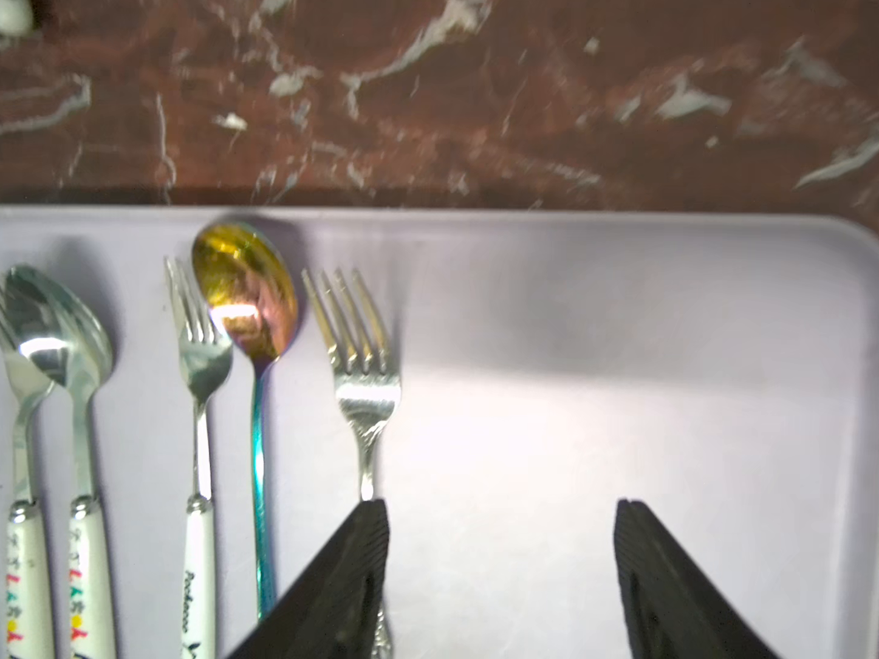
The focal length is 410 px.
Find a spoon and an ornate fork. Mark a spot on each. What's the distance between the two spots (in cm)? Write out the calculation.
Spoon: pixel (65, 346), depth ≈ 16.4 cm
Ornate fork: pixel (364, 366), depth ≈ 16.8 cm
Offset across the image ≈ 12.0 cm
Depth offset = 16.8 − 16.4 = 0.4 cm
Straight-line distance = √(offset across the image² + depth offset²) = √(12.0² + 0.4²) = 12.0 cm
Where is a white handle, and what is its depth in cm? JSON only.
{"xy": [28, 579], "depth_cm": 17.8}
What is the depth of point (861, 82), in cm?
14.9
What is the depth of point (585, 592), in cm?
17.0
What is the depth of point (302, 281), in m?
0.167
